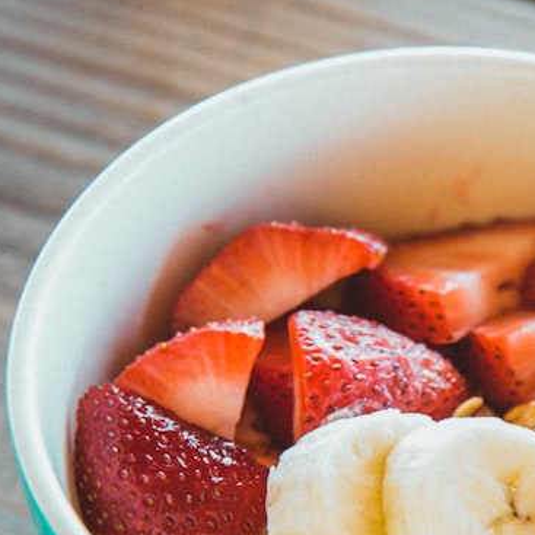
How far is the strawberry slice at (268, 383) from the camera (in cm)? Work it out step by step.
Edges: (275, 321), (275, 446)
Actual span ≈ 2.1 cm
Apparent span = 446 − 321 = 125 px
Focal length ≈ 2330 px
Distance = focal length × actual span / apparent span = 2330 × 2.1 / 125 = 39.1 cm
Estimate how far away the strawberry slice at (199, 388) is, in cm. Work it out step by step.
Edges: (115, 378), (241, 417)
Actual span ≈ 2.2 cm
Apparent span = √((241 − 115)² + (417 − 378)²) = 132 px
Distance = focal length × actual span / apparent span = 2330 × 2.2 / 132 = 38.8 cm
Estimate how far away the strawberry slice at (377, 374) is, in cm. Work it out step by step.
Edges: (292, 379), (465, 380)
Actual span ≈ 2.9 cm
Apparent span = √((465 − 292)² + (380 − 379)²) = 173 px
Distance = focal length × actual span / apparent span = 2330 × 2.9 / 173 = 39.1 cm
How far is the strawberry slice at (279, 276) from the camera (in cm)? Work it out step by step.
Edges: (174, 330), (364, 232)
Actual span ≈ 3.7 cm
Apparent span = √((364 − 174)² + (330 − 232)²) = 214 px
Distance = focal length × actual span / apparent span = 2330 × 3.7 / 214 = 40.3 cm
